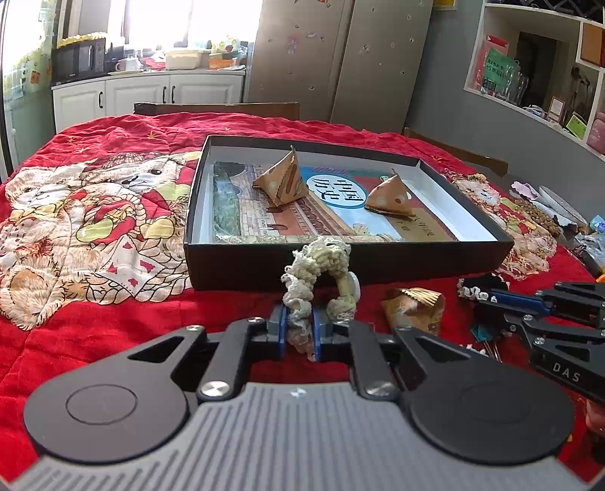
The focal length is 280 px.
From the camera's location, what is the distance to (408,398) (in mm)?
54

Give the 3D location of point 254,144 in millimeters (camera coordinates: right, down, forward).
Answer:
(-56, -121, 339)

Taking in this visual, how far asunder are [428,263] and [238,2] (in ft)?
7.170

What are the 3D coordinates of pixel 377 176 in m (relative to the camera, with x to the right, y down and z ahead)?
(0.111, -0.090, 0.385)

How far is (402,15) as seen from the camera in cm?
106.8

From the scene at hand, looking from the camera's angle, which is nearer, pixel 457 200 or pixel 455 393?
pixel 455 393

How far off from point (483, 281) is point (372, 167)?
0.784ft

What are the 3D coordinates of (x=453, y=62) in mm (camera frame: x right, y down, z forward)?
(813, -939, 1100)

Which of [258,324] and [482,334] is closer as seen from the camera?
[258,324]

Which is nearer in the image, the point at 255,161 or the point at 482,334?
the point at 482,334

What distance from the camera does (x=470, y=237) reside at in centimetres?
29.8

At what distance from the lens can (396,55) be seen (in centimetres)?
121.8

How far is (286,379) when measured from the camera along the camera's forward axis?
5.62 inches

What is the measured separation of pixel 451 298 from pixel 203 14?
7.346 ft

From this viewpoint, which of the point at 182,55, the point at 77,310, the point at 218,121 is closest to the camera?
the point at 77,310

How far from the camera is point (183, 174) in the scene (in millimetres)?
315

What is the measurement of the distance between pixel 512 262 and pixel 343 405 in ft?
1.136

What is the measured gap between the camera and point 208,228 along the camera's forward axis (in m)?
0.227

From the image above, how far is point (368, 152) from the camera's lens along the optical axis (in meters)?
0.382

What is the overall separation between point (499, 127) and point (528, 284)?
1.048 m

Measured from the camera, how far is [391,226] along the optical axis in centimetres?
28.5

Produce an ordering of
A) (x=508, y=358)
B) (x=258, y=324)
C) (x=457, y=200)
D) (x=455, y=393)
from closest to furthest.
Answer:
(x=455, y=393)
(x=258, y=324)
(x=508, y=358)
(x=457, y=200)

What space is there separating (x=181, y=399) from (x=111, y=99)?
6.358 ft
